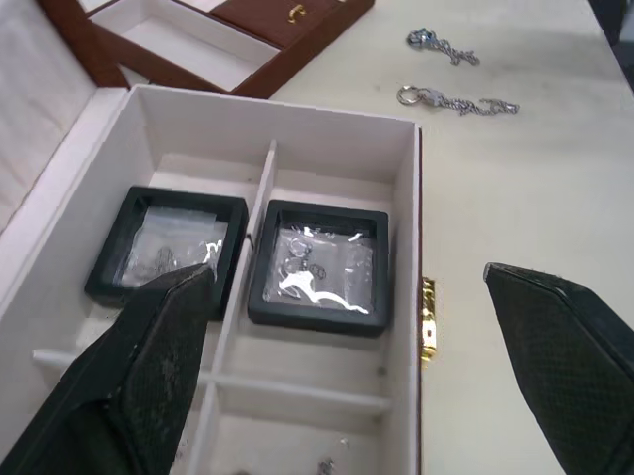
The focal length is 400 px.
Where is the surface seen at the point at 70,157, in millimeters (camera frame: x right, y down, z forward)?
(-121, -39, 193)

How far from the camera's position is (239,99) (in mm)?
210

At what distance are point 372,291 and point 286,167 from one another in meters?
0.093

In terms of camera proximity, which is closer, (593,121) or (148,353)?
(148,353)

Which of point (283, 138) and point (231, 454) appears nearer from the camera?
point (231, 454)

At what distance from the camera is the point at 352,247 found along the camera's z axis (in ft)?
0.724

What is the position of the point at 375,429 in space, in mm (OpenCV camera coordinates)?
(26, 85, 173)

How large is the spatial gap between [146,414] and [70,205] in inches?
5.81

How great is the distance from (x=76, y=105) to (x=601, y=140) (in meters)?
0.347

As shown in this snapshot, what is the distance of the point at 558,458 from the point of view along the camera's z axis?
7.2 centimetres

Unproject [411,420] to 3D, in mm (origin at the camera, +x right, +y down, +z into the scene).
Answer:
(32, 62, 132)

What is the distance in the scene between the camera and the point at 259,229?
0.213 m

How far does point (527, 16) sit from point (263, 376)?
0.408 m

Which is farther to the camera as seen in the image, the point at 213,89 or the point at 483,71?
the point at 483,71

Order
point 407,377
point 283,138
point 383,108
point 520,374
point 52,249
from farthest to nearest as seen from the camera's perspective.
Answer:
point 383,108 > point 283,138 > point 52,249 > point 407,377 > point 520,374

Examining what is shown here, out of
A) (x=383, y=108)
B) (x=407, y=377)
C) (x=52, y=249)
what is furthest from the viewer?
(x=383, y=108)

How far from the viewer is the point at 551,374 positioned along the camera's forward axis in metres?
0.074

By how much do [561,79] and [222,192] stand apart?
0.293 metres

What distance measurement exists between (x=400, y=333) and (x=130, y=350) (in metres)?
0.122

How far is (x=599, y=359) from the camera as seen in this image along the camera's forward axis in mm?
62

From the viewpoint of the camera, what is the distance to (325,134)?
218 millimetres

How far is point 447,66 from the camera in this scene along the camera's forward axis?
0.329 metres

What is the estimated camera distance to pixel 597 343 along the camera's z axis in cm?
6.3
